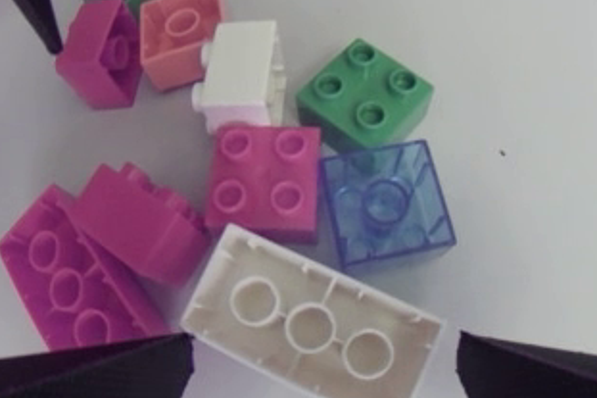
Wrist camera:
Width-wise, the long white brick at (310,329) comes in at 3.0 cm.
Measured from the camera, the green brick at (369,91) is 13.0 cm away.
As the crow flies, the square pink brick at (265,177) to the long white brick at (310,329) is 4.3 cm.
